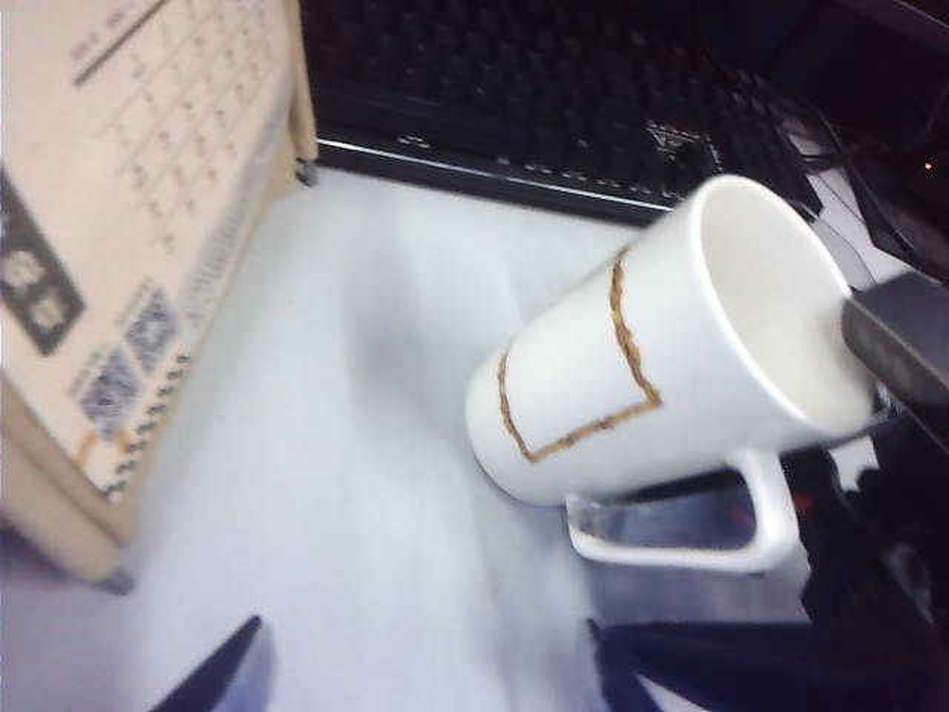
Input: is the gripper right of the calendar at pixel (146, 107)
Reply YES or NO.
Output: YES
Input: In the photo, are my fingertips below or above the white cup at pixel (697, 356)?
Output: below
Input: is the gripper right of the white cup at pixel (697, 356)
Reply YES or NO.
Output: NO
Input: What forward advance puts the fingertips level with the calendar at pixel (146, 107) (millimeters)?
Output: 105 mm
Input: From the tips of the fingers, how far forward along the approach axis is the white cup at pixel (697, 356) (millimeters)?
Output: 77 mm
